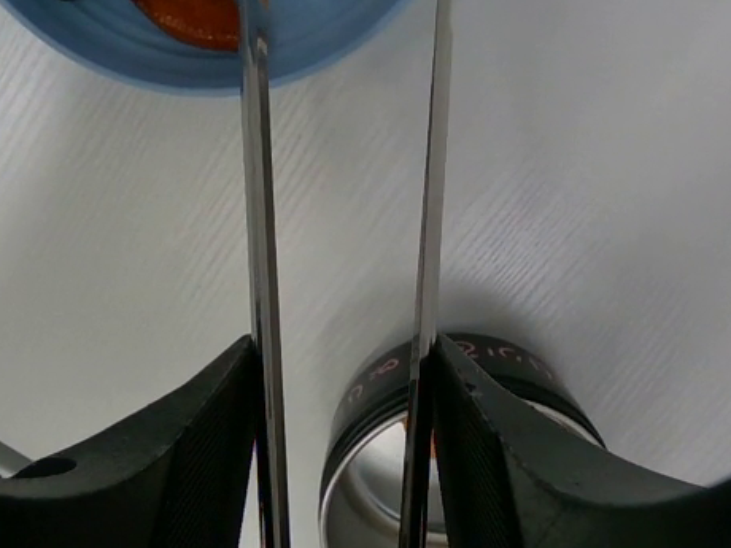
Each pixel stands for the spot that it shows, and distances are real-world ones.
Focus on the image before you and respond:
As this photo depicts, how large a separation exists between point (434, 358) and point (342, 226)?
0.147 meters

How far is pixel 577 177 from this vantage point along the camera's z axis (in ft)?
0.867

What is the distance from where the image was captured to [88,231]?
274 mm

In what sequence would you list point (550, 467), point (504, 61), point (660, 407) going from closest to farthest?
1. point (550, 467)
2. point (504, 61)
3. point (660, 407)

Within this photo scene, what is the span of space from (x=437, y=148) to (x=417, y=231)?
1.44 inches

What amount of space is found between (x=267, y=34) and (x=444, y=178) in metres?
0.093

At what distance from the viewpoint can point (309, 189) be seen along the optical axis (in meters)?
0.267

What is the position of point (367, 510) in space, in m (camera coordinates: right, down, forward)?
(0.001, 0.113, 0.300)

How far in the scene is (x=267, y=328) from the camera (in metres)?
0.286

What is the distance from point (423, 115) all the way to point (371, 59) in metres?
0.031

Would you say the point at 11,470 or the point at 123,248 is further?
the point at 11,470

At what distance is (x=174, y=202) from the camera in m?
0.270

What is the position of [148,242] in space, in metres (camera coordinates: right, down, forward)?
(-0.097, -0.014, 0.275)

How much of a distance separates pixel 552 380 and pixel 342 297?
3.81 inches

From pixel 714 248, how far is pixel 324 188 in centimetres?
17.3

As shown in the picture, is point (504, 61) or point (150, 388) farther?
point (150, 388)

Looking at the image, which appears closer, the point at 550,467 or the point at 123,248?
the point at 550,467

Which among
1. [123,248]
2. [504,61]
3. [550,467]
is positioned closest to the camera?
[550,467]

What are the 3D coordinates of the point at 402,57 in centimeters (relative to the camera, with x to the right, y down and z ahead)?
(1.5, -8.8, 25.1)

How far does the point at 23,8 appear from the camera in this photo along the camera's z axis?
0.222 meters

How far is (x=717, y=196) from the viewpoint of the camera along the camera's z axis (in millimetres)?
266

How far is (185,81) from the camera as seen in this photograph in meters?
0.231

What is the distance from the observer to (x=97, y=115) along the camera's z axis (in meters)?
0.259
